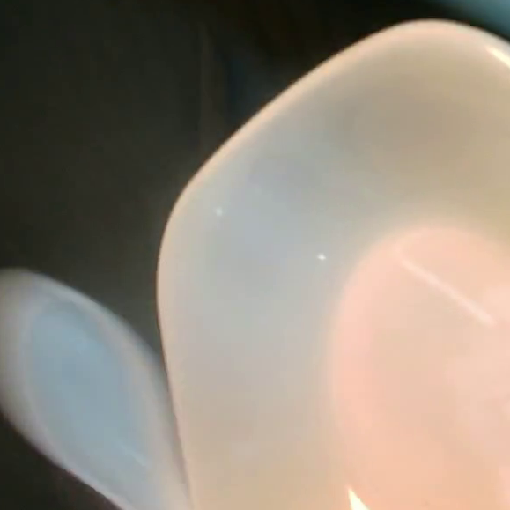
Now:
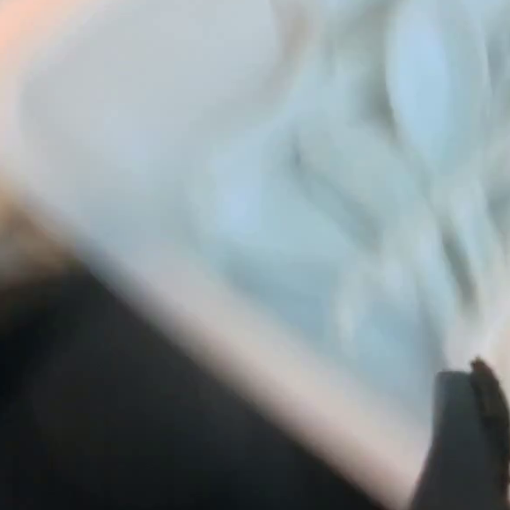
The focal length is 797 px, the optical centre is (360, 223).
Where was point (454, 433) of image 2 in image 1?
on the gripper
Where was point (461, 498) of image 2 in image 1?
on the gripper
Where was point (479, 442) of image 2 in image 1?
on the gripper
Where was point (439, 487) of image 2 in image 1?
on the gripper
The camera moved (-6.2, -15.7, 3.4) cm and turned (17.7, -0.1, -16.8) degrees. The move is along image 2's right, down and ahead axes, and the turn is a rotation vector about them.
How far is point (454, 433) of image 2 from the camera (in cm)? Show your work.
Same point in image 1: it moves with the camera, so can't triangulate
Depth by eye ≈ 9.4 cm
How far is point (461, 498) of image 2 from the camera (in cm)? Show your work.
Same point in image 1: it moves with the camera, so can't triangulate
Depth by eye ≈ 8.3 cm
